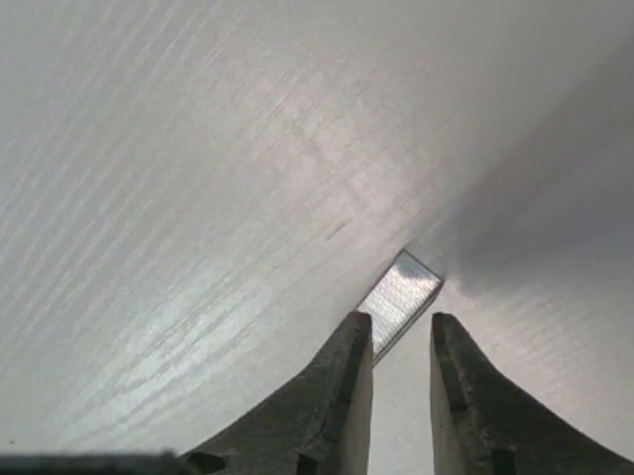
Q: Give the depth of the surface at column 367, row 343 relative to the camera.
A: Maybe 13.0 centimetres.
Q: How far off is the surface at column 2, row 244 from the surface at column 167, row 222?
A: They're about 5.9 centimetres apart.
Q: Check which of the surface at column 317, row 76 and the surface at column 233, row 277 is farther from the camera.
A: The surface at column 233, row 277 is the farther one.
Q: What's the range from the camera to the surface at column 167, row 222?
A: 18.2 centimetres or so.
